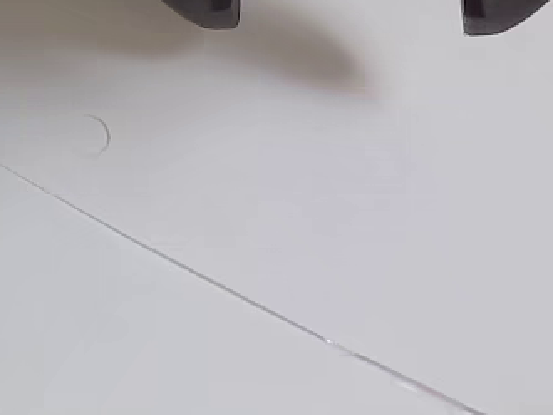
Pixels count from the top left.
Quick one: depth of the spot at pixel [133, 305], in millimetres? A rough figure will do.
160 millimeters
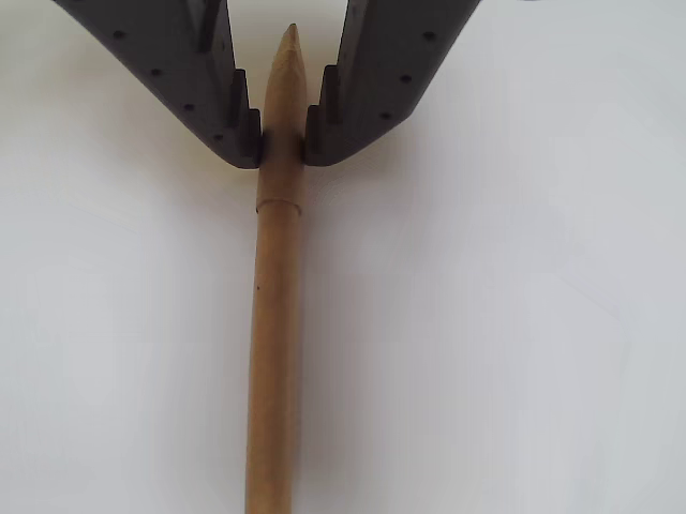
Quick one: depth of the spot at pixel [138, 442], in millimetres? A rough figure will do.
111 millimeters
